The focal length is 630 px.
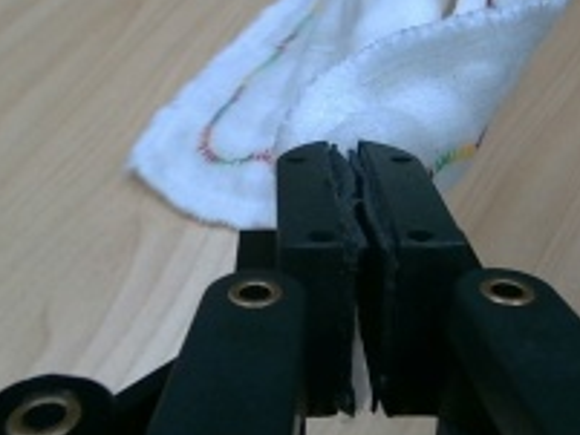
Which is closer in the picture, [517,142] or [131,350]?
[131,350]

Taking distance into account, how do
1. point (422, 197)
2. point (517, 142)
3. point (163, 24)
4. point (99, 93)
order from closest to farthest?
point (422, 197) < point (517, 142) < point (99, 93) < point (163, 24)

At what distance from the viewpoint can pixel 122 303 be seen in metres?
0.235

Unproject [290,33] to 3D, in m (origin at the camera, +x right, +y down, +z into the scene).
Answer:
(0.000, -0.090, 0.306)

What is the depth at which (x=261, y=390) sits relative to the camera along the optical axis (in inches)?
2.46

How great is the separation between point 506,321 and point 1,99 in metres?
0.301

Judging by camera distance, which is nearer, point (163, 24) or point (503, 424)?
point (503, 424)

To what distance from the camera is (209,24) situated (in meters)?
0.322

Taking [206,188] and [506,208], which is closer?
[506,208]

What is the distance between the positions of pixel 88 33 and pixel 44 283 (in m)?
0.151

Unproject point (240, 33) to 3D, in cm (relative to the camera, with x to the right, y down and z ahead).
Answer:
(-2.5, -9.3, 31.5)

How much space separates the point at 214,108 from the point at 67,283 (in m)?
0.100

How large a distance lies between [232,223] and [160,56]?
0.113m

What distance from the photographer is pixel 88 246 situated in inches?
9.95

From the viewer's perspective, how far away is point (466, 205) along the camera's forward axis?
0.238m

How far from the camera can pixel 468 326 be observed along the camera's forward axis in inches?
2.90

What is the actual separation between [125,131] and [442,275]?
228mm

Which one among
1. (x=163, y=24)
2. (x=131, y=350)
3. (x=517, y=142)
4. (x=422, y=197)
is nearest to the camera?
(x=422, y=197)

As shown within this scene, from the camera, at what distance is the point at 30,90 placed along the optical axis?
0.312 meters

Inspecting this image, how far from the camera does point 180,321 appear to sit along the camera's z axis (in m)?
0.228

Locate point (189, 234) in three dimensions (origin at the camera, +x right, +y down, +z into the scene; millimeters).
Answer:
(-40, 7, 249)

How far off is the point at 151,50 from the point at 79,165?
0.076 metres

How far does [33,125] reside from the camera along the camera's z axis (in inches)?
11.71
